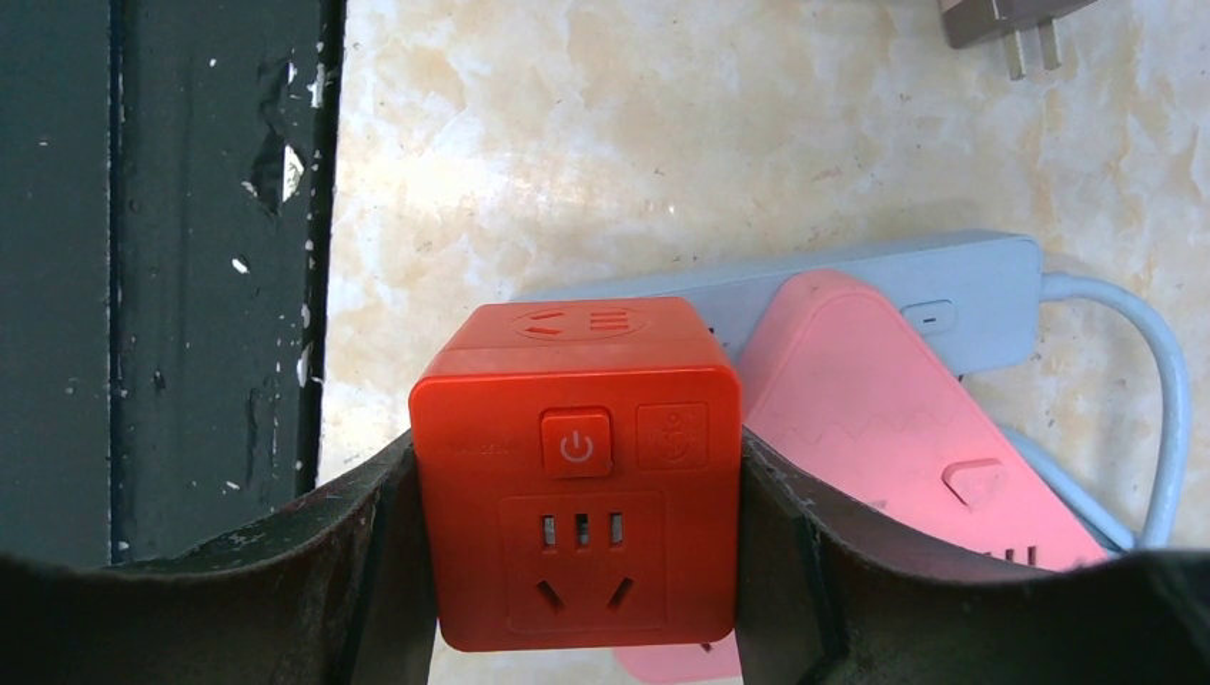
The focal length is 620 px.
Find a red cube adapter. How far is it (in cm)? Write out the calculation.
Position in the image: (572, 406)
Endpoints: (421, 480), (738, 467)
Size in the image = sqrt((738 - 421)**2 + (480 - 467)**2) = 317 px
Physical size ~ 5.7 cm
Depth = focal length * physical size / size in the image = 620 * 5.7 / 317 = 11.1 cm
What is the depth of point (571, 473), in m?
0.109
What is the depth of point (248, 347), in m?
0.211
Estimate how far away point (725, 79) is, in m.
0.210
